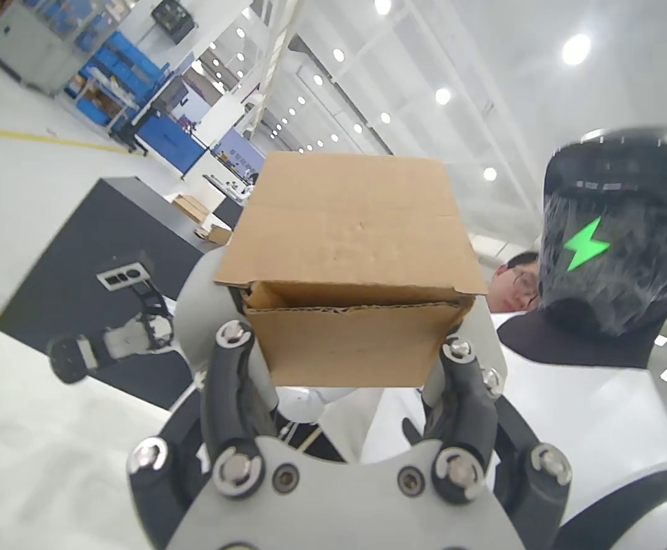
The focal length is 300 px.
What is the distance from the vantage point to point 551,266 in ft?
1.072

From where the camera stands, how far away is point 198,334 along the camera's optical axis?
0.094 m

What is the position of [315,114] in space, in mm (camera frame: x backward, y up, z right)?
(-7632, 4185, -479)

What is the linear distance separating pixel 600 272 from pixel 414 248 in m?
0.306

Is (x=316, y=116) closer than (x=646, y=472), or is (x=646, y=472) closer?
(x=646, y=472)

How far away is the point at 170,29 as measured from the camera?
16.873ft

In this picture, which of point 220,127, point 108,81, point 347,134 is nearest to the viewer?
point 108,81

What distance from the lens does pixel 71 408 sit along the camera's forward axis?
55.4 cm

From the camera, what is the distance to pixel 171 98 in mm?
5947

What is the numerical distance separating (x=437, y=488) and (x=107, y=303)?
53.89 inches

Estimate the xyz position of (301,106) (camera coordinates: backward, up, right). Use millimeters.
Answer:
(-7488, 4329, -835)

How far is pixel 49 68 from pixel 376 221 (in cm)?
646.1

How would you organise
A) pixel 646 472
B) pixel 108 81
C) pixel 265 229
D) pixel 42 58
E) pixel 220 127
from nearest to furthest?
pixel 265 229
pixel 646 472
pixel 42 58
pixel 108 81
pixel 220 127

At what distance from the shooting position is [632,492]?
0.197 meters

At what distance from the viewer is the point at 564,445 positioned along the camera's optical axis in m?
0.233

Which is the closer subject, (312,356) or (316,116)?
(312,356)

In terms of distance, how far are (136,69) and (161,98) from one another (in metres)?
0.646

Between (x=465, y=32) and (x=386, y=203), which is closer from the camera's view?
(x=386, y=203)

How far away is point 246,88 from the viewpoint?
662.5 centimetres

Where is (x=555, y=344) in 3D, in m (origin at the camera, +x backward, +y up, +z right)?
(-0.312, -0.079, 0.249)

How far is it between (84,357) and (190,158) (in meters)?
7.127

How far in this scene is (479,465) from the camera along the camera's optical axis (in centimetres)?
6.0

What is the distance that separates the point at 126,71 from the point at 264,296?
7.342m
